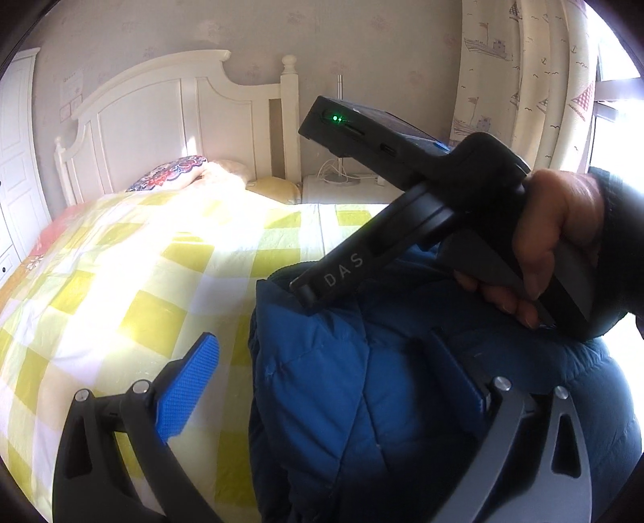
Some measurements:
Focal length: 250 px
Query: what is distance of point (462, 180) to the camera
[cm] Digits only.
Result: 9
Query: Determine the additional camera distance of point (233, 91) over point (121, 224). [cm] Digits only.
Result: 52
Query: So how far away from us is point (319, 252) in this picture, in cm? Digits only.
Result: 31
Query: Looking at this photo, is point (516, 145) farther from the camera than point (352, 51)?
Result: No.
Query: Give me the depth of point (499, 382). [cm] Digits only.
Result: 6
